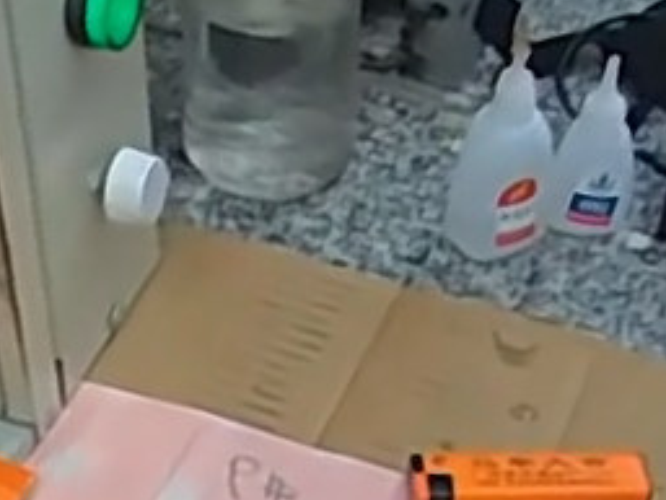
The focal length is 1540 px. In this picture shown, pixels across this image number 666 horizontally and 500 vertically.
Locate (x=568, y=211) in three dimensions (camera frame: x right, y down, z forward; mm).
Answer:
(98, -16, 642)

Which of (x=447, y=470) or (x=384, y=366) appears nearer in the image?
(x=447, y=470)

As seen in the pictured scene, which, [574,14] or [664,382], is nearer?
[664,382]

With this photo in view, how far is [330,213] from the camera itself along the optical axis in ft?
2.175

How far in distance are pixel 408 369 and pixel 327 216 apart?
110 mm

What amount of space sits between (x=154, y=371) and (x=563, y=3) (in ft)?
1.136

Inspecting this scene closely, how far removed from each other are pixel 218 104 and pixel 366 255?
4.41 inches

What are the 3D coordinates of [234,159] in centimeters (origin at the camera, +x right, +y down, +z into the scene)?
(-4.3, -3.9, 67.6)

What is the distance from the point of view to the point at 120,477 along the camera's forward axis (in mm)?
530

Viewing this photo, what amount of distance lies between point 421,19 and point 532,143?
0.135 metres

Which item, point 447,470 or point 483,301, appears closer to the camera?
point 447,470

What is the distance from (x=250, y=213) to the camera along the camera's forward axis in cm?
66.0

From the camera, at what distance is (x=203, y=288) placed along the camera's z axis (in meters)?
0.608

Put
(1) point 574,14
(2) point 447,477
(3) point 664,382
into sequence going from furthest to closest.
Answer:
1. (1) point 574,14
2. (3) point 664,382
3. (2) point 447,477

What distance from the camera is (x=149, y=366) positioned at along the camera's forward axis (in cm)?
57.0

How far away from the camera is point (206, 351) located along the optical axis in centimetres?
57.9

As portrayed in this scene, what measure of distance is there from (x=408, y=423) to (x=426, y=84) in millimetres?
237

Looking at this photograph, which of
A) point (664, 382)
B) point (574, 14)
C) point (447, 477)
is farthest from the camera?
point (574, 14)

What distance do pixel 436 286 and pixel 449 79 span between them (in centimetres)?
15.5

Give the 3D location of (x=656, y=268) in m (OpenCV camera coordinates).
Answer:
(0.134, 0.008, 0.637)

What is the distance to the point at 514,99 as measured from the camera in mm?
600

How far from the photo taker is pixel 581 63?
75.4 cm

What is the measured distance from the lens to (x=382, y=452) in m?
0.542
